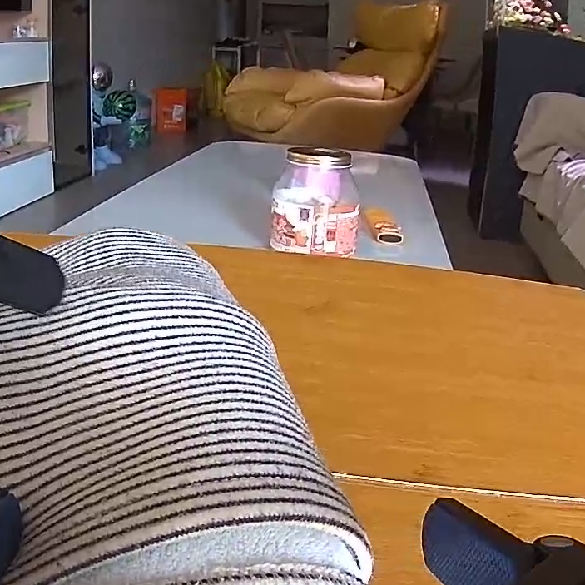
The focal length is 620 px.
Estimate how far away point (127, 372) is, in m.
0.16
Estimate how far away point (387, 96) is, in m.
2.25
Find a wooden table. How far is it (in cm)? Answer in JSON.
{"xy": [488, 375], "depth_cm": 30.6}
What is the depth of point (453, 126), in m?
4.36
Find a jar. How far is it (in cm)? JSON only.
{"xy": [314, 202], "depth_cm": 76.8}
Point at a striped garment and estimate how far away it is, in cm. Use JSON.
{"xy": [80, 409], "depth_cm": 15.0}
